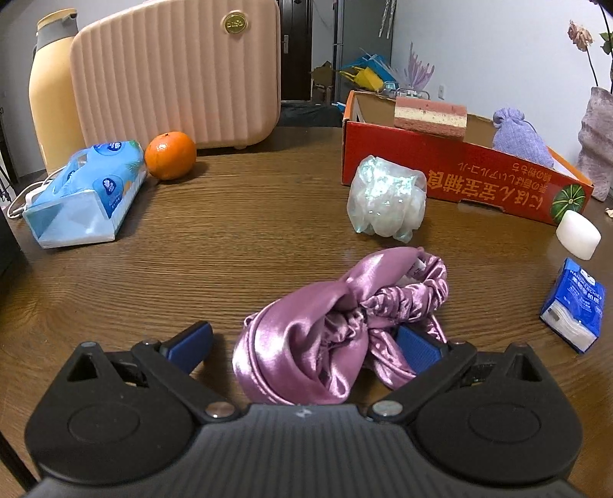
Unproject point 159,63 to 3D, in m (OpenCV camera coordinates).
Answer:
(-0.181, -0.240, 0.263)

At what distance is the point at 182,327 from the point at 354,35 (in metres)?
2.98

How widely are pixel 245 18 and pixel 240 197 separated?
21.9 centimetres

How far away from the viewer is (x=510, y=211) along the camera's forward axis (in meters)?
0.26

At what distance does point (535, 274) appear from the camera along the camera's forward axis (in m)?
0.20

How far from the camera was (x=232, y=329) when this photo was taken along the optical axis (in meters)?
0.16

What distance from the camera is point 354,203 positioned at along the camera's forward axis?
0.681ft

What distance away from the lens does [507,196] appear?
0.831 ft

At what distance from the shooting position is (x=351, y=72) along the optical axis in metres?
2.25

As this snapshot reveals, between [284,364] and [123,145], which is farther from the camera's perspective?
[123,145]

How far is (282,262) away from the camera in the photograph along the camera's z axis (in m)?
0.20

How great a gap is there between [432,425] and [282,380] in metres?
0.06

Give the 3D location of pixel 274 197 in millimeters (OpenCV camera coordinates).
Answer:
(-29, -56, 272)

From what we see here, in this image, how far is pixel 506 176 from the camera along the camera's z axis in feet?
0.78

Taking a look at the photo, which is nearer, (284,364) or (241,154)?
(284,364)

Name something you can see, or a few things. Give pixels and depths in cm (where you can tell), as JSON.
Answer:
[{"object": "purple satin hair band", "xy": [337, 326]}, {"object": "lilac pouch", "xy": [517, 138], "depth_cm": 25.3}, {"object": "sponge", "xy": [430, 116], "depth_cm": 22.6}, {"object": "worktop", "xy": [229, 238], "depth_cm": 22.3}]

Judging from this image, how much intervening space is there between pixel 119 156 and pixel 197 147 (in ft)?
0.41

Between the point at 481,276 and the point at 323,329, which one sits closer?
the point at 323,329
